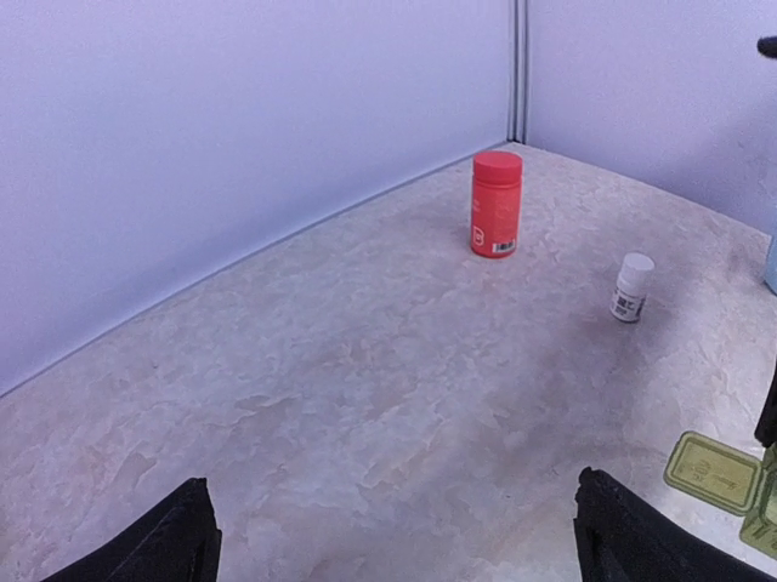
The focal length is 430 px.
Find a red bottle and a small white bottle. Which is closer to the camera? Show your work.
Red bottle: at (498, 181), depth ~ 40.6 cm
Small white bottle: at (629, 296), depth ~ 34.6 cm
Comparison: 34.6 < 40.6
Closer to the camera: small white bottle
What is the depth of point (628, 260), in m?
0.34
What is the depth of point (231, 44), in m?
0.40
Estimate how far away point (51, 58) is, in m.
0.28
